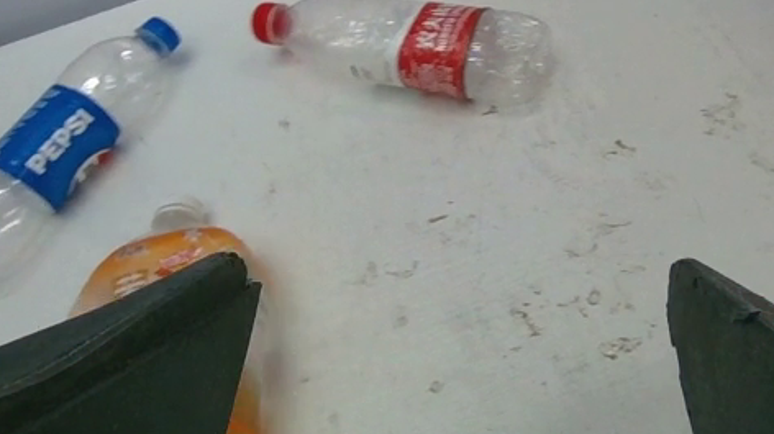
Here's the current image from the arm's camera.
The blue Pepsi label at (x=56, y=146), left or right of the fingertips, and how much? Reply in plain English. The left/right displacement of the blue Pepsi label at (x=56, y=146) relative to the tool tip is 29.1 centimeters to the left.
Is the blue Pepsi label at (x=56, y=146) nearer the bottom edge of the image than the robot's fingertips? No.
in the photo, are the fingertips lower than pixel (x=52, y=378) No.
